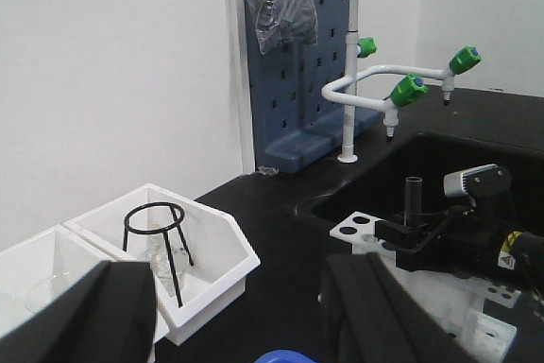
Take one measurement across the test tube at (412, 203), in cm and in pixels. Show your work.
Actual size ≈ 5.9 cm
Endpoints: (412, 227), (413, 177)
Size in the image = √((413 - 412)² + (227 - 177)²) = 50 px
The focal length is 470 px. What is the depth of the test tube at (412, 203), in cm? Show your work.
Depth = focal length × actual size / size in the image = 470 × 5.9 / 50 = 55.5 cm
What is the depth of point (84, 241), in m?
0.62
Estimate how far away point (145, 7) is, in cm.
75.7
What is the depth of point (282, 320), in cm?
61.8
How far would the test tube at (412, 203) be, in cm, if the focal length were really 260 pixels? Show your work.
Depth = focal length × actual size / size in the image = 260 × 5.9 / 50 = 30.7 cm
